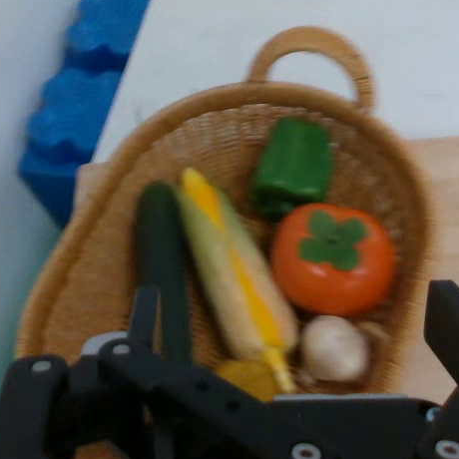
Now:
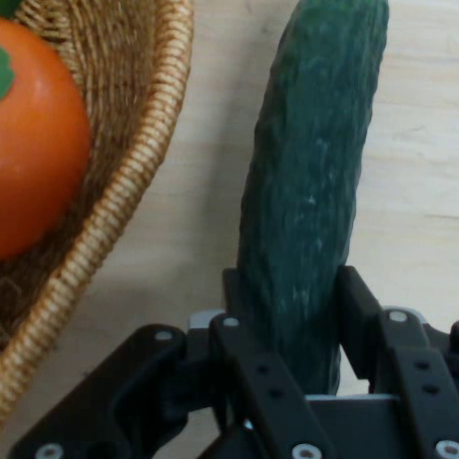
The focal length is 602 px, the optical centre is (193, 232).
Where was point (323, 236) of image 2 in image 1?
out of view
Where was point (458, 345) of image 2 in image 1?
out of view
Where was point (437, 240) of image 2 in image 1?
out of view
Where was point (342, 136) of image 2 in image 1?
out of view
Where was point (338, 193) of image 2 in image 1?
out of view
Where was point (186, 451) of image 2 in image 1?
out of view
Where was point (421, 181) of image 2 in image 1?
out of view
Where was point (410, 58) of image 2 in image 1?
out of view
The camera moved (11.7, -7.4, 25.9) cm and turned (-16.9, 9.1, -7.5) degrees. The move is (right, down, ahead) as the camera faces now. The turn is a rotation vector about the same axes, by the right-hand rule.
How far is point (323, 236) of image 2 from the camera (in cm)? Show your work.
Match in image 1: out of view, so can't triangulate
Estimated depth ≈ 18.2 cm
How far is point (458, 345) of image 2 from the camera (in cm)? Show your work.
Match in image 1: out of view, so can't triangulate
Estimated depth ≈ 14.5 cm
